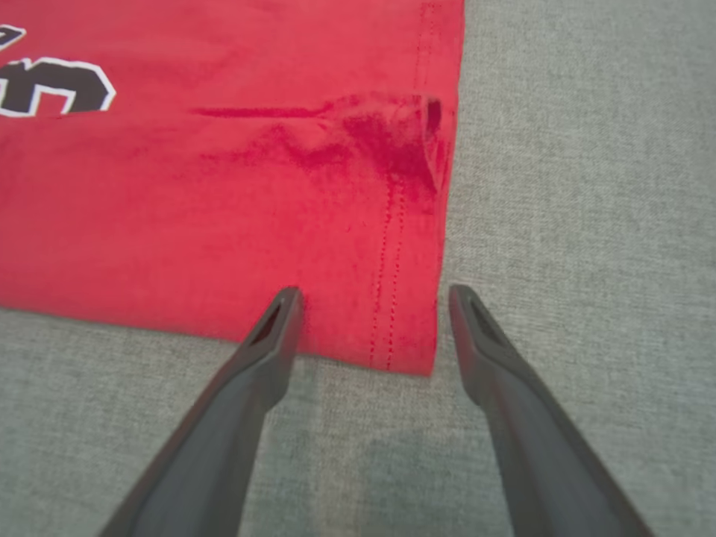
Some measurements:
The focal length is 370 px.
What's the distance between pixel (265, 78) and pixel (32, 466), in centimetres? Tell me briefly.
Answer: Looks like 15.9 cm.
What's the distance between pixel (276, 262) and pixel (12, 161), in centimetres? Tell me briefly.
Answer: Looks like 11.8 cm.
What's the distance between pixel (146, 93) and pixel (239, 280), in centimetres? Tell me briefly.
Answer: Looks like 9.6 cm.
How far away from the viewer does pixel (276, 262) sit, in centimetres? Tell me briefly.
Answer: About 12.2 cm.
does pixel (239, 280) sit closer to the lens than pixel (12, 161) does
Answer: yes
Guess how far pixel (146, 93) is from the lens. Give it in centimetres. Tell me briefly.
Answer: About 15.1 cm.
Of pixel (32, 466) and pixel (521, 110), which is a longer way from the camera? Tell me briefly.
Answer: Pixel (521, 110).
Tell me the distance from the camera to pixel (265, 78). Give it in centimetres. Tell me briefly.
Answer: Roughly 15.0 cm.
